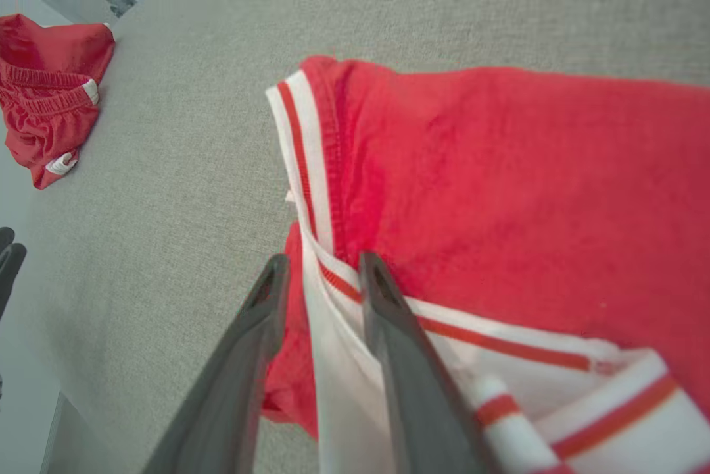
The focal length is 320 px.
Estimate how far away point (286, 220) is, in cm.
17.2
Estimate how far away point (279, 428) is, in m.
0.15
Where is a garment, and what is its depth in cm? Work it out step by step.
Pixel: (45, 63)
Edge pixels: (1, 107), (103, 74)
Apparent span = √((103 - 1)² + (107 - 74)²) = 107 px
Actual span ≈ 11.7 cm
Depth = focal length × actual span / apparent span = 320 × 11.7 / 107 = 35.0 cm
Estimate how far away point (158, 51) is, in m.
0.32
